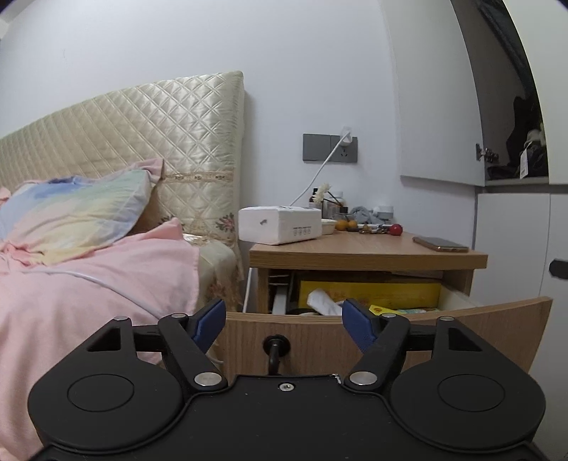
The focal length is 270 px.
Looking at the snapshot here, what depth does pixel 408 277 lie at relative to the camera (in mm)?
448

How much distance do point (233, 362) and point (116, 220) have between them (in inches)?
17.17

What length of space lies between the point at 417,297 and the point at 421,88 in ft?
2.388

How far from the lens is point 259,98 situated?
2.530 ft

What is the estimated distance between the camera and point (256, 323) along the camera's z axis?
0.209 m

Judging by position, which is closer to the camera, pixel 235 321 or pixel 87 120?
pixel 235 321

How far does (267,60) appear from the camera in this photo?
74.9 cm

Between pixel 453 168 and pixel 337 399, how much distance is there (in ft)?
3.090

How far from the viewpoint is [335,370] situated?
8.30 inches

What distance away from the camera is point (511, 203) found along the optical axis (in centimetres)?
59.8

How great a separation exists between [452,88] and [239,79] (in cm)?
75.3

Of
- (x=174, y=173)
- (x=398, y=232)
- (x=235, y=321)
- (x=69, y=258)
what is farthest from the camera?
(x=174, y=173)

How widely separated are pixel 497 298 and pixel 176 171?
3.474ft

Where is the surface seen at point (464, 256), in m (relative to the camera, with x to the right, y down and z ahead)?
(0.289, 0.032, 0.367)

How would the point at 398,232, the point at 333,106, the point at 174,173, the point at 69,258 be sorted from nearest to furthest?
the point at 69,258 < the point at 398,232 < the point at 174,173 < the point at 333,106

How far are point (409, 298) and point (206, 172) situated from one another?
0.574 metres

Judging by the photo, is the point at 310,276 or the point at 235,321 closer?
the point at 235,321

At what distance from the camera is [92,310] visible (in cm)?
19.2

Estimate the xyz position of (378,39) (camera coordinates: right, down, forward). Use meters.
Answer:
(0.328, -0.728, 0.729)

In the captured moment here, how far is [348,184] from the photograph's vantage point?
806 mm

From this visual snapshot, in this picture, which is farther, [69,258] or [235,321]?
[69,258]

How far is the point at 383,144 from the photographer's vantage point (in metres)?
0.787

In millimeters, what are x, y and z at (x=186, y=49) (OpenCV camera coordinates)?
(-375, -685, 734)
